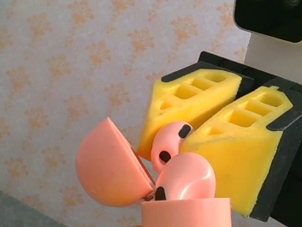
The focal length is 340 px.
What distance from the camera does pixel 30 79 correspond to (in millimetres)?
751

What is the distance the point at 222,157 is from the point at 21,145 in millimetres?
725

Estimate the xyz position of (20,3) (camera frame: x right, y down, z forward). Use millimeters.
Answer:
(-274, -230, 743)

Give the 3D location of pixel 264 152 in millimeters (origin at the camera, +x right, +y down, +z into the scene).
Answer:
(39, 13, 112)

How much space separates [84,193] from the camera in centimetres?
74.2

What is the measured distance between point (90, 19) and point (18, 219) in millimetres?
417

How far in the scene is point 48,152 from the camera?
75.4cm

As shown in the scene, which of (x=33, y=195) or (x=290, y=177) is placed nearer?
(x=290, y=177)

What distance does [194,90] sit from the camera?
141 mm

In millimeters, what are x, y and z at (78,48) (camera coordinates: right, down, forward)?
(-150, -135, 724)

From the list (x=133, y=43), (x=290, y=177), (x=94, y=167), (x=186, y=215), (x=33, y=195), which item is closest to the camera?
(x=186, y=215)

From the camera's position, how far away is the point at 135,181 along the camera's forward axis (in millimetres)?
104

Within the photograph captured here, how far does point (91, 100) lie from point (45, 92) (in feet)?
0.34

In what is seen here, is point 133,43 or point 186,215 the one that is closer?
point 186,215

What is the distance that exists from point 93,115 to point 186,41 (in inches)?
9.76

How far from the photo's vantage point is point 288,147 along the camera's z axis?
0.403 ft

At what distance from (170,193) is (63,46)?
696 mm

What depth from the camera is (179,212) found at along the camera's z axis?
2.81 inches

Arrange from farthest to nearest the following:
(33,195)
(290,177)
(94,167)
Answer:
1. (33,195)
2. (290,177)
3. (94,167)

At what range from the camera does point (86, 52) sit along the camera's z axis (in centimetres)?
72.1

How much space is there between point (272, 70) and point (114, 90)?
550mm

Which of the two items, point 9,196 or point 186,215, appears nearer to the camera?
point 186,215

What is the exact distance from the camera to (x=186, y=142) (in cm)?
11.1
